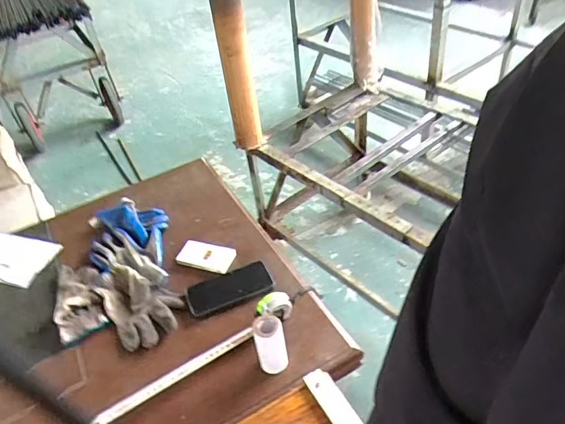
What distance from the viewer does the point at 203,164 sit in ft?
3.670

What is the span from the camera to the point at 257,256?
34.57 inches

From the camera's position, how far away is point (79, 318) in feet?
2.656

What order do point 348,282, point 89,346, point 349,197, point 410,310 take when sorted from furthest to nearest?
point 348,282
point 349,197
point 89,346
point 410,310

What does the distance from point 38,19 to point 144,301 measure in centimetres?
215.4

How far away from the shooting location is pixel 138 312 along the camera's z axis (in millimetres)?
814

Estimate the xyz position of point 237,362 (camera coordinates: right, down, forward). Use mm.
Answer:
(-72, 240, 717)

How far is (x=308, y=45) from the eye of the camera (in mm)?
2337

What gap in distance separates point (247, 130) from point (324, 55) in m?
1.268

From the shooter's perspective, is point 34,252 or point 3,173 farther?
point 3,173

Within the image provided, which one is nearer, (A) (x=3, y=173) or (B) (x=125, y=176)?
(A) (x=3, y=173)

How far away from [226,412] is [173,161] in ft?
6.966

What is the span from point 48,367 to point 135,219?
0.343m

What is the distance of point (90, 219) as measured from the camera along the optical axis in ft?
3.424

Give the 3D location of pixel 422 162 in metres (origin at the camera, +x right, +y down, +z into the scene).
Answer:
(0.662, -0.233, 2.125)

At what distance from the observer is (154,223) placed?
3.183 ft

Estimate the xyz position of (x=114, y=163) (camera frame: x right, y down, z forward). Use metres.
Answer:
(-0.974, -0.284, 2.621)

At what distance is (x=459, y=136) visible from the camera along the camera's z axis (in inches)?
90.03

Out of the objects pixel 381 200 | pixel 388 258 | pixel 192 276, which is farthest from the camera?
pixel 381 200

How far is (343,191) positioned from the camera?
4.385ft

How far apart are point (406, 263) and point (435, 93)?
684mm

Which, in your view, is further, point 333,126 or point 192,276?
point 333,126

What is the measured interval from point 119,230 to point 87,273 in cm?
11.6
